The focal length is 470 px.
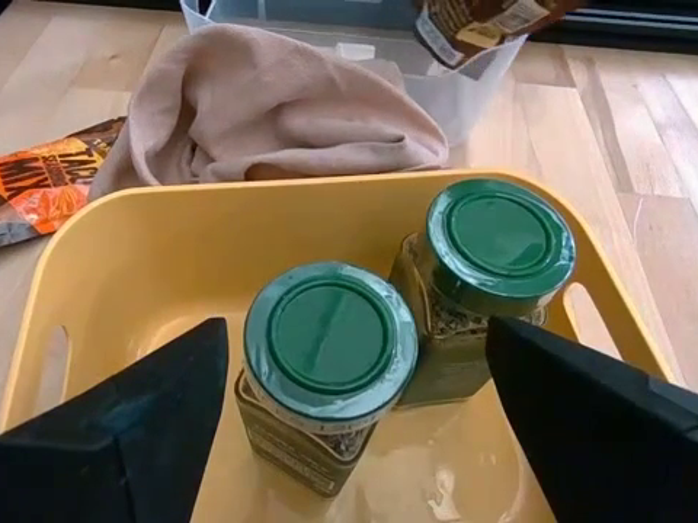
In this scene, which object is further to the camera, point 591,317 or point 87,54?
point 87,54

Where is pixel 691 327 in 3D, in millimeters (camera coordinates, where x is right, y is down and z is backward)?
(182, 35, -266)

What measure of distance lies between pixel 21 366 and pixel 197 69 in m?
0.161

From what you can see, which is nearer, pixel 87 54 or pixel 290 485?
pixel 290 485

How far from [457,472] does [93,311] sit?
0.168 meters

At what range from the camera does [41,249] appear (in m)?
0.244

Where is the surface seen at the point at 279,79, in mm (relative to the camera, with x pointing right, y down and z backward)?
(-34, -87, -223)

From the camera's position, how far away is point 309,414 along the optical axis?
10.9 cm

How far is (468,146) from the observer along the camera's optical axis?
32.8 centimetres

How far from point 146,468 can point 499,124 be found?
33.5 centimetres

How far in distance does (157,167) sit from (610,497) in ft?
0.733

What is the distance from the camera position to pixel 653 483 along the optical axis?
2.53 inches

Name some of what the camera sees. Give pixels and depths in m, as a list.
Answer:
- yellow tray (159, 218): 0.183 m

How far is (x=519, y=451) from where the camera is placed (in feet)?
0.705

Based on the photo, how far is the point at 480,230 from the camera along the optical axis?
0.472ft

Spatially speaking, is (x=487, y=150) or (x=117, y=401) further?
(x=487, y=150)

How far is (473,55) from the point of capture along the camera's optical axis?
0.859 ft

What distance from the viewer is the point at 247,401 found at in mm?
132
